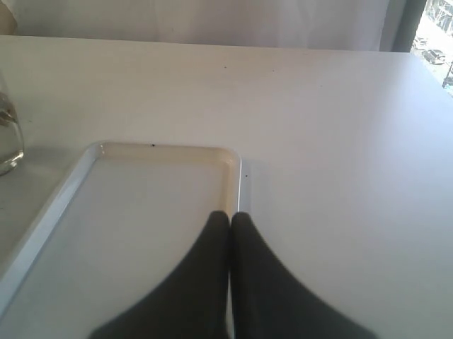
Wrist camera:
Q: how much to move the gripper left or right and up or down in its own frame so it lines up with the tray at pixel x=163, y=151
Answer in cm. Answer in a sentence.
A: To center the tray at pixel x=163, y=151 on the tool axis, the gripper moves 7.1 centimetres left and 6.6 centimetres down.
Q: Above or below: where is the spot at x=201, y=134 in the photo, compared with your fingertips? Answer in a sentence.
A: The spot at x=201, y=134 appears above the fingertips in the photo.
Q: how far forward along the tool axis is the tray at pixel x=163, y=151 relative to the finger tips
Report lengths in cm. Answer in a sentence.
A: Depth-wise, along the approach, the tray at pixel x=163, y=151 lies in front of the fingers by 28.7 centimetres.
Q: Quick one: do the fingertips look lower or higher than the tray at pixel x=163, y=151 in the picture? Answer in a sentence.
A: In the picture, the fingertips appear lower than the tray at pixel x=163, y=151.
